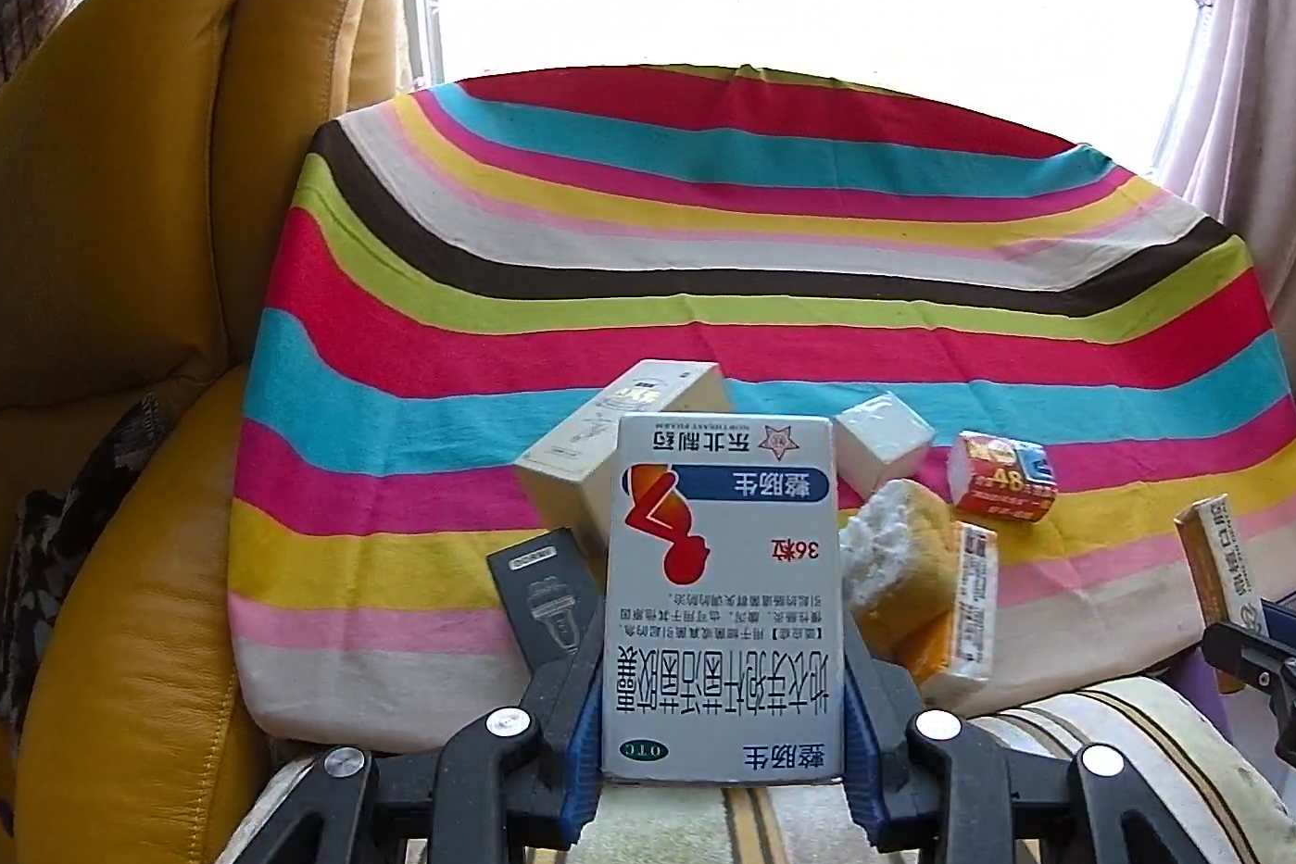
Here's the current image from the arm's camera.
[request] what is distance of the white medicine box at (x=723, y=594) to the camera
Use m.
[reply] 0.093 m
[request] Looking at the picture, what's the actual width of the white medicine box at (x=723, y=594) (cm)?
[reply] 4.0 cm
